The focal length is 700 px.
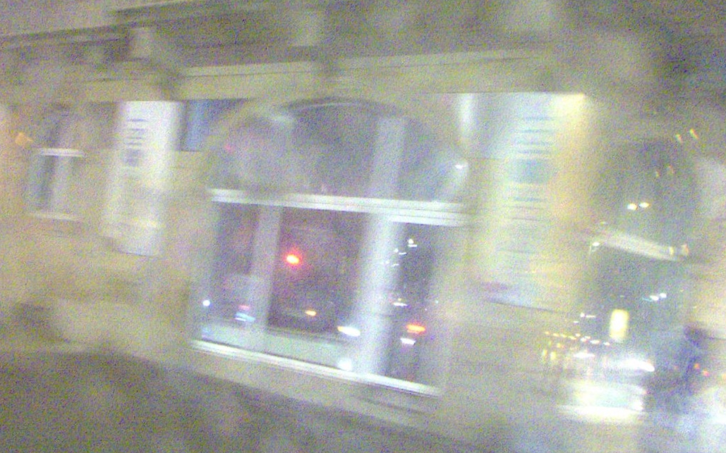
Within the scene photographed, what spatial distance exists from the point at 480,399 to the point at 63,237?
7002mm

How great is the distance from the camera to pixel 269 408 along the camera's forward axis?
7.44 metres

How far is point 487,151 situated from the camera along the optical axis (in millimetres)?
8012

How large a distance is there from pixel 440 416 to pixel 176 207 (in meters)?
4.70

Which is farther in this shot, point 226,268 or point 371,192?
point 226,268

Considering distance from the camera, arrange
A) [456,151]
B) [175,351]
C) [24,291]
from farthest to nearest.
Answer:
[24,291] → [175,351] → [456,151]

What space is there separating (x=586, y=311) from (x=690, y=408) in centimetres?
140

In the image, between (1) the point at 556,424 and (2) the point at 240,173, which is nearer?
(1) the point at 556,424

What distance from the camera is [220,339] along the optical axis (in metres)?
9.43

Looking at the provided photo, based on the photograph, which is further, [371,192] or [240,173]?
[240,173]

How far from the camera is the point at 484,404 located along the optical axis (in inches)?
300

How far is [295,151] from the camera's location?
9.31 meters

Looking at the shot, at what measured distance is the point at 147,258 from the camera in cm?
990

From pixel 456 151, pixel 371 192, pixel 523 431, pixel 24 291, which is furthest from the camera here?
pixel 24 291

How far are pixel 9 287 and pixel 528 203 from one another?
850 centimetres

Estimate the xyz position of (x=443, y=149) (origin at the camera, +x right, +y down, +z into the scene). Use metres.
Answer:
(0.91, -0.85, 8.47)

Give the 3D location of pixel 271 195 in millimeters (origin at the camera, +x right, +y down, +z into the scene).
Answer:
(-1242, -406, 9410)

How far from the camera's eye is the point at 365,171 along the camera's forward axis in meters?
8.85

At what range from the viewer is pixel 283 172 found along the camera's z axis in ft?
30.9

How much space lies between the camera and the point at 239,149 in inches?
386

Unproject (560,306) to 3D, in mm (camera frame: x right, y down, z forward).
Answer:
(2112, 851, 7815)

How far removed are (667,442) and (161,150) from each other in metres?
7.41

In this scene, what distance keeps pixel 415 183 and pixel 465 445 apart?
3.00 m
